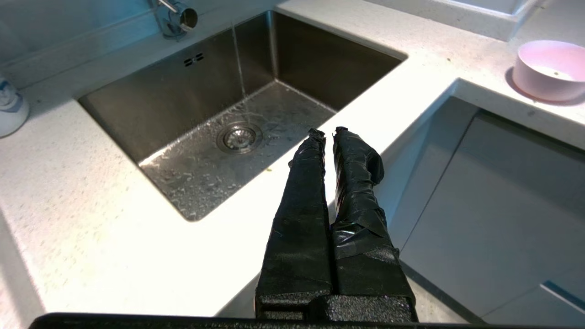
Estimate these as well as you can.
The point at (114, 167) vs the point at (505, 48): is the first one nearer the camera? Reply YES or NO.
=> YES
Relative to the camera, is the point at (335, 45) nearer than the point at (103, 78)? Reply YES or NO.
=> NO
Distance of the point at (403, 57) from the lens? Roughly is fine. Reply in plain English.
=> 577 mm or so.
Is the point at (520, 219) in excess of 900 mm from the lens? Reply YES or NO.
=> NO
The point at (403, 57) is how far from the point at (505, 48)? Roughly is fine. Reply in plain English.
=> Roughly 196 mm in a straight line.
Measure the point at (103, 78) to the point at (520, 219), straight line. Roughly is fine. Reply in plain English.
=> Just about 885 mm.
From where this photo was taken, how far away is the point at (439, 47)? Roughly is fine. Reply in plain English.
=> That's 580 mm.
